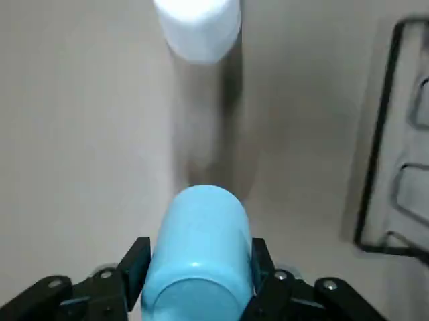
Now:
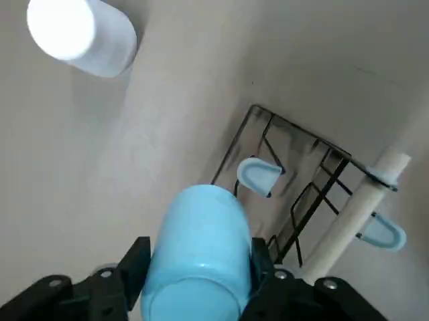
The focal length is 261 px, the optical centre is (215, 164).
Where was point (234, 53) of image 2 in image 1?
out of view
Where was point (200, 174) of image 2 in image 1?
[357, 133]
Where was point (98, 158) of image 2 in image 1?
[231, 160]
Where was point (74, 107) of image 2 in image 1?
[188, 110]
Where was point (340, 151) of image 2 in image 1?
out of view
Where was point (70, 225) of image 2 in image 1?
hidden
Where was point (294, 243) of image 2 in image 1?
out of view
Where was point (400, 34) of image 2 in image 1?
out of view
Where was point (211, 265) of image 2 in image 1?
moved
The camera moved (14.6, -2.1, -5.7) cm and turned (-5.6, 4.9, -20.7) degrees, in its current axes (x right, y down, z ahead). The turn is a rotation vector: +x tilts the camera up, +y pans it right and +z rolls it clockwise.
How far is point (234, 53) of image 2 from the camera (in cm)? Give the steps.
In image 1: out of view, so can't triangulate
Depth ~ 29.1 cm
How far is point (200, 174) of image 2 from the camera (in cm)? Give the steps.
In image 1: (357, 133)
Lens distortion: small
Corrected for the turn = (357, 133) rotated by (5.6, -4.9, 20.7) degrees = (337, 156)
Shift in x = 337 - 200 = 137 px
Pixels from centre = 337 - 215 = 122 px
Depth = (focal length * move right - pixels from centre * move ahead) / shift = (261 * 14.6 - 122 * (-5.7)) / 137 = (3810.6 - (-695.4)) / 137 = 4506 / 137 = 32.9 cm
